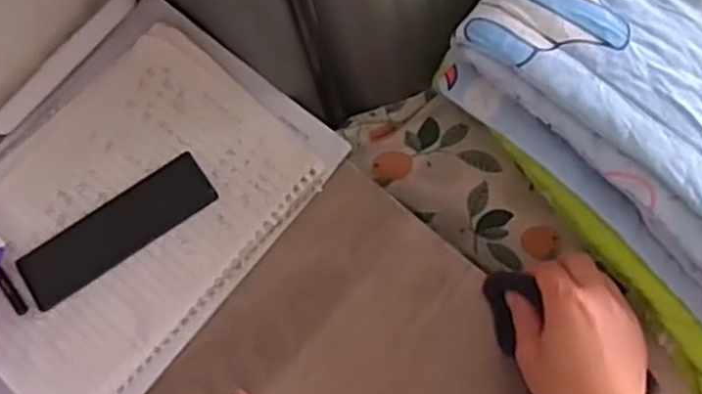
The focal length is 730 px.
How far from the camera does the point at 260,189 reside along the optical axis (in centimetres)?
51.5

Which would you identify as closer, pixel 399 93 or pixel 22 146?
pixel 22 146

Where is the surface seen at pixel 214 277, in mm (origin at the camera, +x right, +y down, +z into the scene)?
(-93, 53, 499)

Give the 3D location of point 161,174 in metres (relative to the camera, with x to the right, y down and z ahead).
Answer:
(-0.136, -0.017, 0.515)

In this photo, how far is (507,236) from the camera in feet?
1.902

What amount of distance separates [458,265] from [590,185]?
0.104 metres

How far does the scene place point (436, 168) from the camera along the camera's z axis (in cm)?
58.0

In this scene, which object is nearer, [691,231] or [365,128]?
[691,231]

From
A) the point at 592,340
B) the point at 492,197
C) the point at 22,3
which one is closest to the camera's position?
the point at 592,340

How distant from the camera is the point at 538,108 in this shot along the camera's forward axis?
0.471m

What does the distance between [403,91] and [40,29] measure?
0.917ft

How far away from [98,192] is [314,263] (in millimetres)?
163

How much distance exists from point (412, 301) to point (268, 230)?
0.110 metres

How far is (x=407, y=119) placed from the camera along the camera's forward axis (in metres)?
0.606

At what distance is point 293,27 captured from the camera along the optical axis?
0.475 metres

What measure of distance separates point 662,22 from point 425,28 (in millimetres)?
158

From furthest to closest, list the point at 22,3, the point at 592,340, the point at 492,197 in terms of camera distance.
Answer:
the point at 492,197
the point at 22,3
the point at 592,340

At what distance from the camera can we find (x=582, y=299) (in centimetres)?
45.0

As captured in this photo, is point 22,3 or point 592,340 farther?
point 22,3

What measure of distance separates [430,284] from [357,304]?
0.052 meters

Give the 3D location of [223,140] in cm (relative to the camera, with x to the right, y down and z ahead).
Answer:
(-9.4, -4.2, 52.9)

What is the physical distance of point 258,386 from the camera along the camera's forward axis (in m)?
0.497

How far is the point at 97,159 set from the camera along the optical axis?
1.708ft
